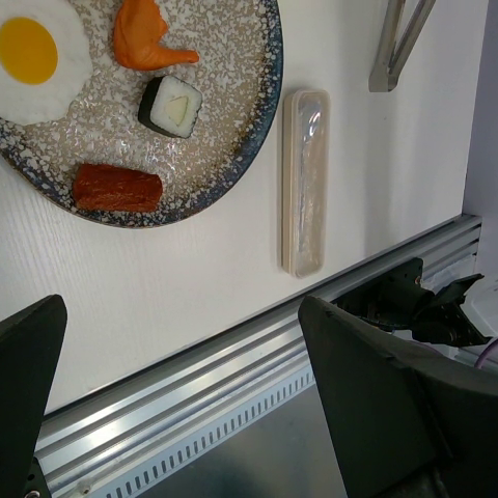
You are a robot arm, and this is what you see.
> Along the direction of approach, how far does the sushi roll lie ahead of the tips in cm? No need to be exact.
Approximately 21 cm.
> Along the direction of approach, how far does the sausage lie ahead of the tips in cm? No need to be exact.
Approximately 15 cm.
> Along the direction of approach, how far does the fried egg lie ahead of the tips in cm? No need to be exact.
Approximately 18 cm.
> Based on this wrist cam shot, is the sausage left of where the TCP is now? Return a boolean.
True
